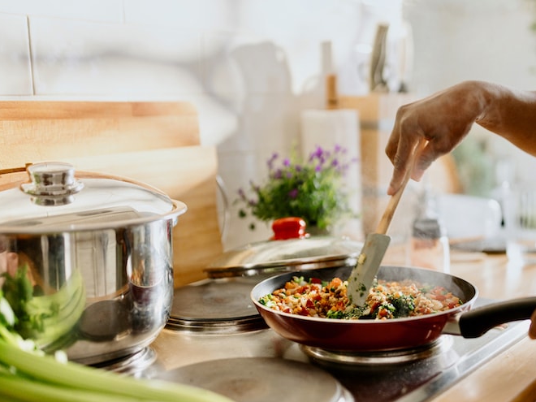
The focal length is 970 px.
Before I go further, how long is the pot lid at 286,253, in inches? Around 8.6in
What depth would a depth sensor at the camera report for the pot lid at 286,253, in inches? Around 52.3in
